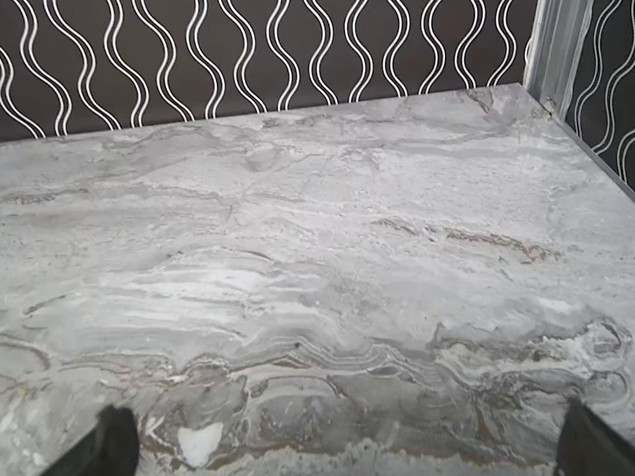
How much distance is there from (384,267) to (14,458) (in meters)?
0.21

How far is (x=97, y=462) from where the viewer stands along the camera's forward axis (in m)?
0.09

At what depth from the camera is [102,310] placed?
0.927 ft

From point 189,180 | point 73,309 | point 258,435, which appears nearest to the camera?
point 258,435

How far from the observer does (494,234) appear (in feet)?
0.94

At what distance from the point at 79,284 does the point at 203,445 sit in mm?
148

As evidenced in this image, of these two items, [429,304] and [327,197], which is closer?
[429,304]

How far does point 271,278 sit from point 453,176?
0.543ft

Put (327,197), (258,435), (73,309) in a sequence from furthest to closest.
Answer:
(327,197) → (73,309) → (258,435)

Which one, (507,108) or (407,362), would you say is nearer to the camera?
(407,362)

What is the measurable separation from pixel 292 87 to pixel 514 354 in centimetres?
35.3

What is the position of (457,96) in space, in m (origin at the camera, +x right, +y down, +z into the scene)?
(0.150, -0.143, 0.429)

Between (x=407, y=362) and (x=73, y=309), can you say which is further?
(x=73, y=309)

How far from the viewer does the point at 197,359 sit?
25.0 cm

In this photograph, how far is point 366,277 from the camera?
275 mm

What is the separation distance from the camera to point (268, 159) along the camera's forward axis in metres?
0.38

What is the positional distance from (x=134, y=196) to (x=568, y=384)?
331 mm

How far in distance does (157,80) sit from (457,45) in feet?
1.09

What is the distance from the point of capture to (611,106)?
387mm

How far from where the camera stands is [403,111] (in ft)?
1.37

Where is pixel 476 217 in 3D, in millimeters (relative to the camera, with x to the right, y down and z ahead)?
(116, -14, 299)

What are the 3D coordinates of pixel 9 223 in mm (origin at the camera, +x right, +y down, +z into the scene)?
(-239, -13, 355)

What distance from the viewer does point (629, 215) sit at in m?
0.28
